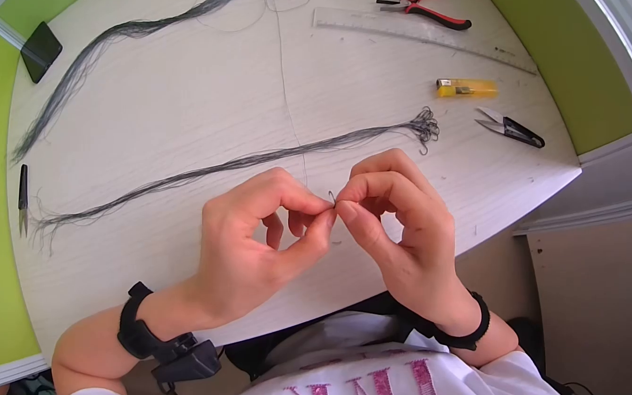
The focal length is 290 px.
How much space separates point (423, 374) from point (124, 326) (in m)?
0.251

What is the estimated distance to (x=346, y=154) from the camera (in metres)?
0.265

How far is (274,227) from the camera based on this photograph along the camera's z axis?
21.9 cm

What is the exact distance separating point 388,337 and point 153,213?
1.082ft

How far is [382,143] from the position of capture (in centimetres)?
26.7

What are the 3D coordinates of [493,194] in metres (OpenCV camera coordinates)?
(0.185, -0.002, 0.262)

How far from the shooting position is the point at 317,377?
233 mm

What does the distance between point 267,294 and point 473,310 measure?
0.622 ft

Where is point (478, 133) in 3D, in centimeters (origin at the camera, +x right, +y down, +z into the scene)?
(17.5, -6.6, 26.9)

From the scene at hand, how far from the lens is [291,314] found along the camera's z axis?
0.814 feet

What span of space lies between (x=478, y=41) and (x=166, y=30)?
394 millimetres

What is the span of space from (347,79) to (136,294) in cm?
29.0

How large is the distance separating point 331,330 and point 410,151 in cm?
26.0

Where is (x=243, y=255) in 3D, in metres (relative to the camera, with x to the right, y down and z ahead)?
(-0.043, 0.035, 0.167)

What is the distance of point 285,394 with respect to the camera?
213 millimetres

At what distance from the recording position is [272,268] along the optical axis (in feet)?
0.570

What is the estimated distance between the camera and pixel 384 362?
232 mm

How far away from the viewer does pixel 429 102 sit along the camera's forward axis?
0.273 metres
